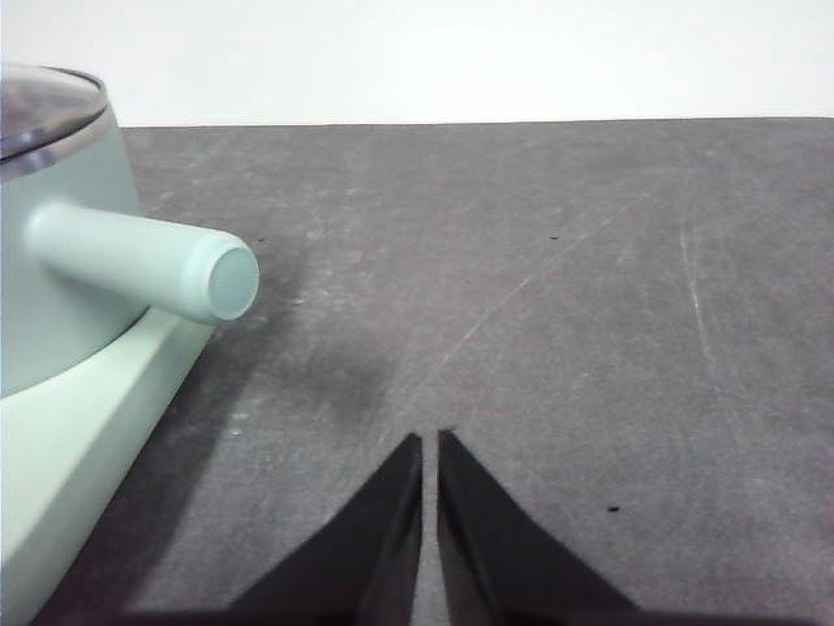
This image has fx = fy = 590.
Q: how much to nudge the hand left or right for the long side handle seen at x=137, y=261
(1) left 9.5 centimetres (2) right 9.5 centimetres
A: 1
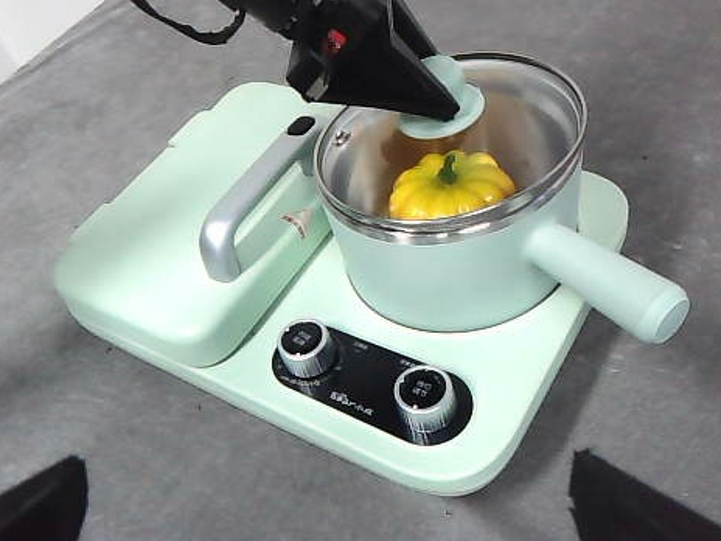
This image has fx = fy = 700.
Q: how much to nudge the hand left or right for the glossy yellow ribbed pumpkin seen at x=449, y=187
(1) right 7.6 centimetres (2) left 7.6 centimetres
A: 1
